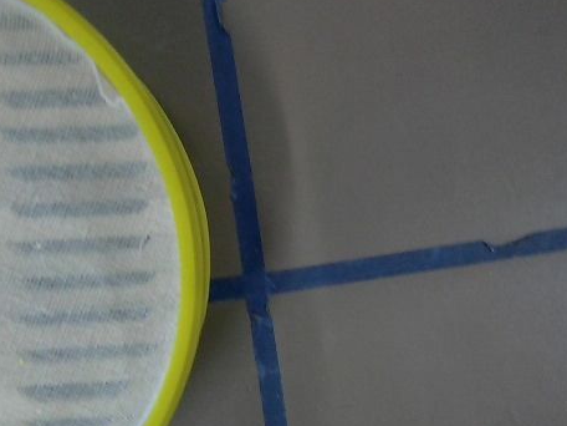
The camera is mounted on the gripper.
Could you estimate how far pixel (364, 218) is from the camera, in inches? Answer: From the lens, pixel (364, 218) is about 9.9 inches away.
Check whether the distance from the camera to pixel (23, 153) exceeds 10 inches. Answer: no
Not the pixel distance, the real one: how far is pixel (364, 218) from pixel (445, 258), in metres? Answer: The distance of pixel (364, 218) from pixel (445, 258) is about 0.040 metres.
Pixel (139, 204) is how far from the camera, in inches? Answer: Pixel (139, 204) lies at roughly 8.3 inches from the camera.
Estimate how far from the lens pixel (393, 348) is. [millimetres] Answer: Relative to the camera, pixel (393, 348) sits at a depth of 257 millimetres.
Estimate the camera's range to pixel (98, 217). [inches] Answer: The camera sees pixel (98, 217) at a depth of 8.3 inches.
